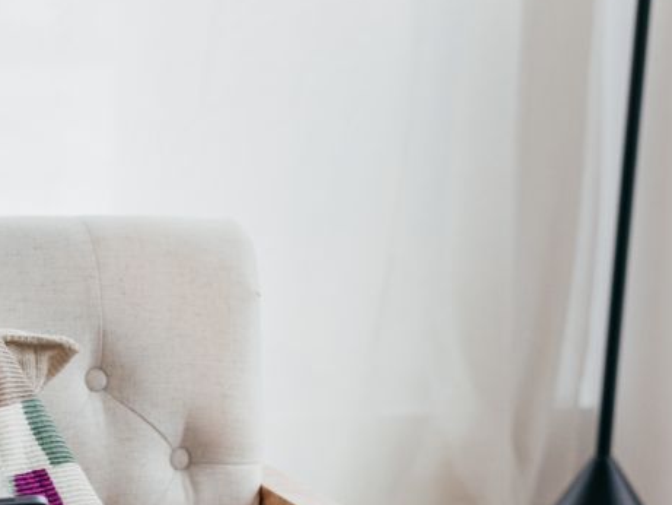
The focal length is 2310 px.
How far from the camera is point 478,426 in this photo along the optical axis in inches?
139

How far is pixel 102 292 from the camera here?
7.26 ft

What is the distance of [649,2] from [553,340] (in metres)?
0.54

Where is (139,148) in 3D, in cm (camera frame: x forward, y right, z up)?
(322, -27, 15)

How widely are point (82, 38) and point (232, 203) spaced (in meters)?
0.33

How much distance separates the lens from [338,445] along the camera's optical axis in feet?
11.4

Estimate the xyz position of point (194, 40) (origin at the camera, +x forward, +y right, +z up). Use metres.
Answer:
(3.23, -0.20, 0.29)

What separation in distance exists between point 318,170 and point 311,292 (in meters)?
0.18

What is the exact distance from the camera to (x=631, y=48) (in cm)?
343

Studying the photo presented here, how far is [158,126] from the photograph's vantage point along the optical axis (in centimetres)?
323

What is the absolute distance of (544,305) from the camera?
3.53 m

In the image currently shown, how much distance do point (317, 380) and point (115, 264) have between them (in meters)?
1.24

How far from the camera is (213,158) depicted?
10.7 ft

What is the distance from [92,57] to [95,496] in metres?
1.30

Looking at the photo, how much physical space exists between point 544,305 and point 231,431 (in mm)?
1357

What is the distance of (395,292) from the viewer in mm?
3457

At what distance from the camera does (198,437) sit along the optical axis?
2.24m

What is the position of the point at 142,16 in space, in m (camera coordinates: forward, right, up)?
(3.18, -0.27, 0.32)
